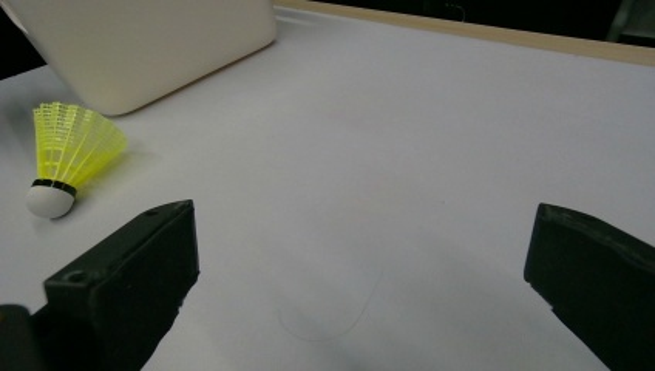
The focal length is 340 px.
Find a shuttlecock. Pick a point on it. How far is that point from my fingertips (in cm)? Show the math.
Where the fingertips would meet: pixel (353, 204), depth ≈ 11.2 cm
Shuttlecock: pixel (81, 139), depth ≈ 25.6 cm
Ahead = object depth − fingertip depth = 25.6 − 11.2 = 14.4 cm
Right of the fingertips ≈ -19.8 cm
Down from the fingertips ≈ -4.1 cm
Distance = √(ahead² + right² + down²) = √(14.4² + (-19.8)² + (-4.1)²) = 24.8 cm
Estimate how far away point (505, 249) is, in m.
0.176
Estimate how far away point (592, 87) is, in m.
0.270
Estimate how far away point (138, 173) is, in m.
0.277
